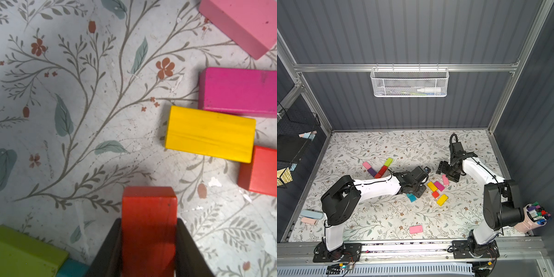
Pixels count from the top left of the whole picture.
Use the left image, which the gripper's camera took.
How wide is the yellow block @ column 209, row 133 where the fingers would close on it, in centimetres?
Side to side, the width of the yellow block @ column 209, row 133 is about 2.8 centimeters.
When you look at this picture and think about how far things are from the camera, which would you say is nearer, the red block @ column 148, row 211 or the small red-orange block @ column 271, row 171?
Of the red block @ column 148, row 211 and the small red-orange block @ column 271, row 171, nearest the camera position is the red block.
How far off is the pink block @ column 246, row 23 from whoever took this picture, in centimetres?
The pink block @ column 246, row 23 sits 10.7 centimeters from the camera.
